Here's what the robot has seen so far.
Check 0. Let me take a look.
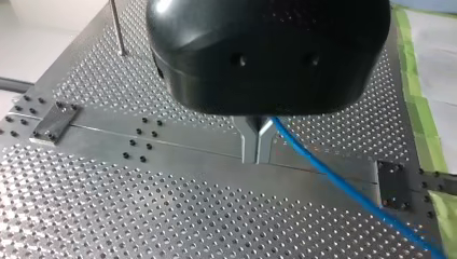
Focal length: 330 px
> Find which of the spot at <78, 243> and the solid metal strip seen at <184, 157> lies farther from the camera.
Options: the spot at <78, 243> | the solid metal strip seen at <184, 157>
the solid metal strip seen at <184, 157>
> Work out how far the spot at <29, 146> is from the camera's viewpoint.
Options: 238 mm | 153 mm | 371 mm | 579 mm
579 mm
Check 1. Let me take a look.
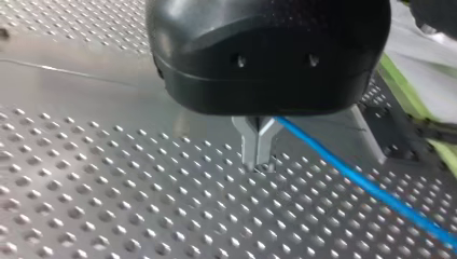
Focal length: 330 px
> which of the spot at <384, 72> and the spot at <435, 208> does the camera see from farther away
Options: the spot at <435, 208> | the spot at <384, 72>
the spot at <384, 72>
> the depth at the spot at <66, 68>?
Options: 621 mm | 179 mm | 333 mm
333 mm
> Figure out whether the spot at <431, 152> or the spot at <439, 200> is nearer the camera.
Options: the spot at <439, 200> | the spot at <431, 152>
the spot at <439, 200>
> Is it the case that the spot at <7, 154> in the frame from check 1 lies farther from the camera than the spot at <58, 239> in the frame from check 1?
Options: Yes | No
Yes
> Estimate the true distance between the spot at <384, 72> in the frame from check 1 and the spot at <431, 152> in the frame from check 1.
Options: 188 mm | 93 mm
188 mm
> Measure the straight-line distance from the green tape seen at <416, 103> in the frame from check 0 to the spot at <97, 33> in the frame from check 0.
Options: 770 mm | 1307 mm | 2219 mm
770 mm
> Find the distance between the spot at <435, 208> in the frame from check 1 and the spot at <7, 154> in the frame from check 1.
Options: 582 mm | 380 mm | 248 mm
380 mm
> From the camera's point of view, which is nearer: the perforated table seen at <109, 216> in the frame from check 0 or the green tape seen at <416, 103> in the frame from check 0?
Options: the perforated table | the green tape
the perforated table
